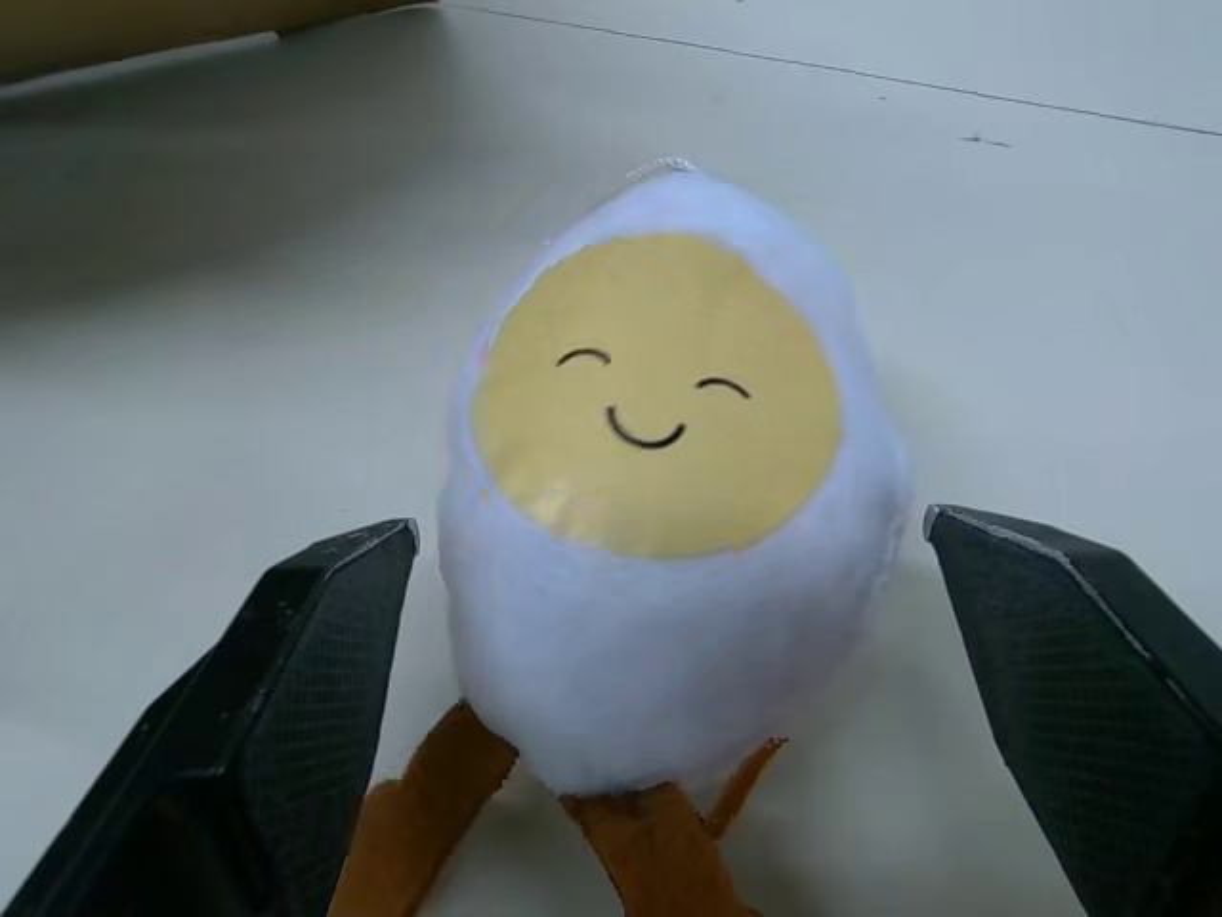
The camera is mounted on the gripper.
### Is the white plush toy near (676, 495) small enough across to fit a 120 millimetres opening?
yes

